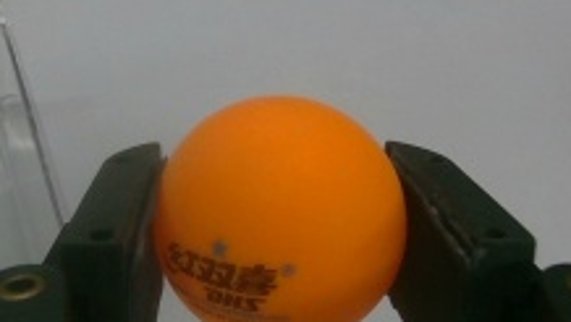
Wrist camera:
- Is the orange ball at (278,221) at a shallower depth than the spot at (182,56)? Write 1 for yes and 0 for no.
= 1
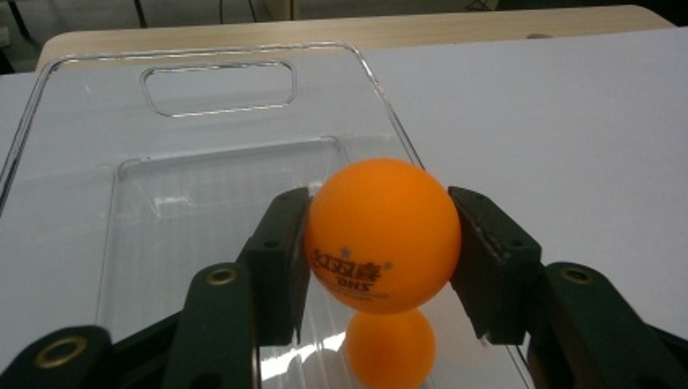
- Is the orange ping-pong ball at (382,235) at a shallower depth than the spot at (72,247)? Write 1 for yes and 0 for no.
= 1
